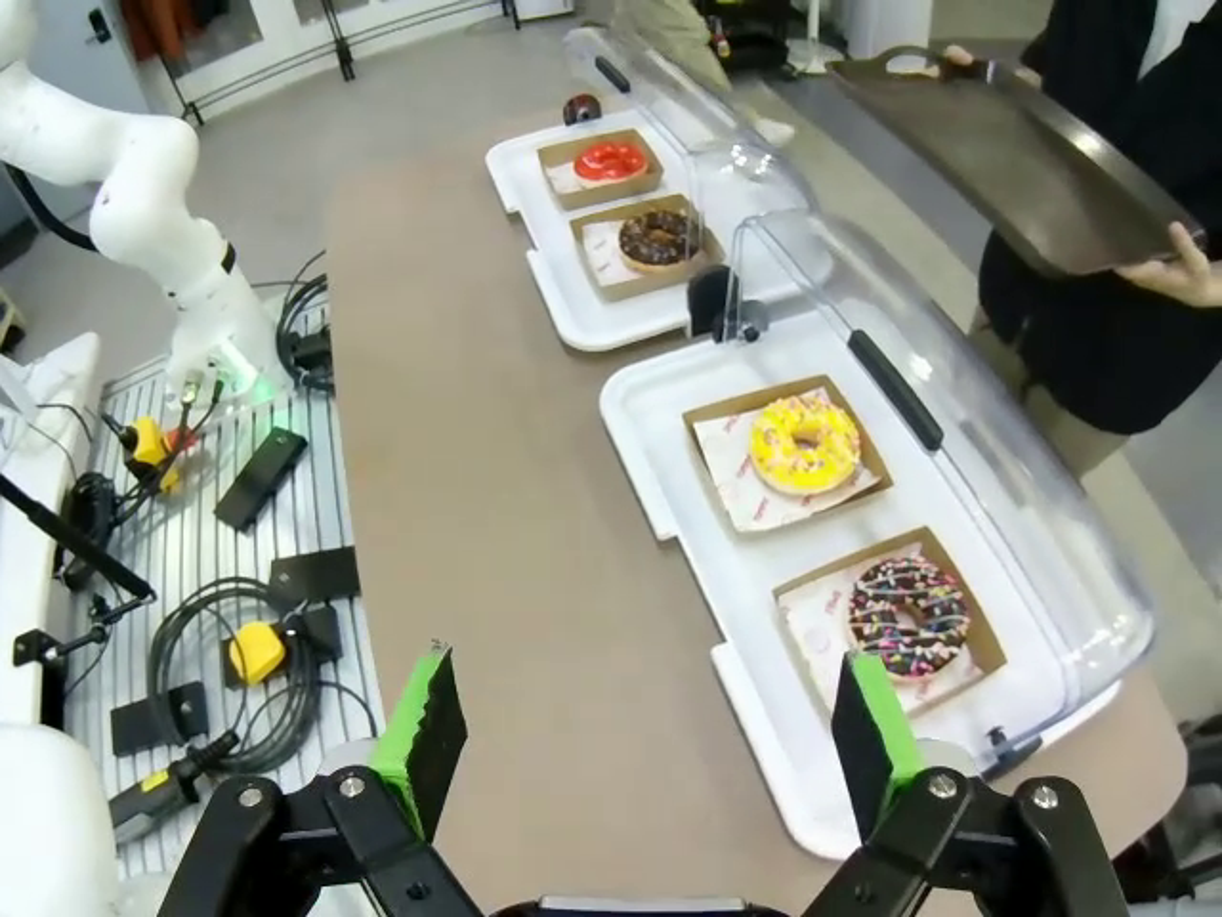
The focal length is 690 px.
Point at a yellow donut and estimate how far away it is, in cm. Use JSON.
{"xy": [804, 440], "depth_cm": 58.8}
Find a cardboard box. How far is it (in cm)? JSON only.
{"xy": [558, 153], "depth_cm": 87.2}
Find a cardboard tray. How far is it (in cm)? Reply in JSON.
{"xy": [625, 211], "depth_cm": 77.6}
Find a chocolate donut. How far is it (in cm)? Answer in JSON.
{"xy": [902, 591], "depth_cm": 47.1}
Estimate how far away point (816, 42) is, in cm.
272.5
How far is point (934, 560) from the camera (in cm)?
50.1
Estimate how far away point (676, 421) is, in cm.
62.4
